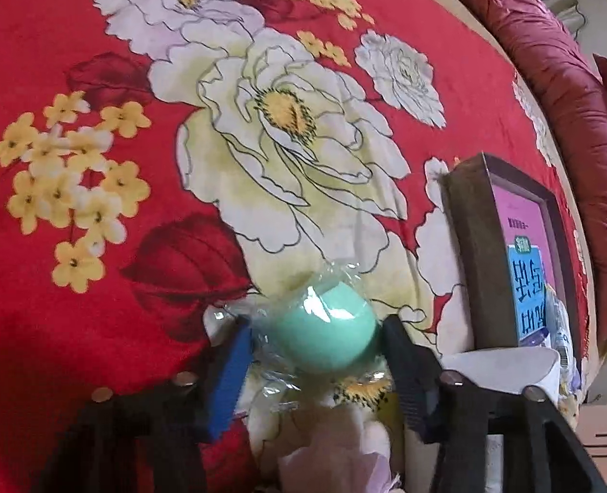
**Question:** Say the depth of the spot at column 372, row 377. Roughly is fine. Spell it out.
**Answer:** thirteen centimetres

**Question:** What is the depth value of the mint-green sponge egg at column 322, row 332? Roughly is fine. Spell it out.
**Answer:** ten centimetres

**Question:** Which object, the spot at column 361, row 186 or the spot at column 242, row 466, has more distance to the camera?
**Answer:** the spot at column 361, row 186

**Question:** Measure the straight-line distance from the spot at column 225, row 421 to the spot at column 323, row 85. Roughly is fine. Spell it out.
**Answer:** twenty centimetres

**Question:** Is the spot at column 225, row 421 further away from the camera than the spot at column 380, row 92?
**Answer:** no

